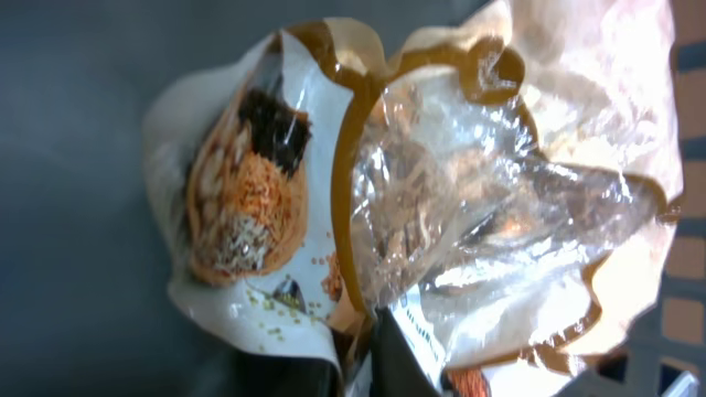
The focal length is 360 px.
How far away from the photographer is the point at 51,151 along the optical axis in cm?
8.5

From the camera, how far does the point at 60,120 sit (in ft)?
0.283

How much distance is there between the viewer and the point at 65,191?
8.7cm

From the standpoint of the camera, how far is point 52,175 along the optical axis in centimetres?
8.6
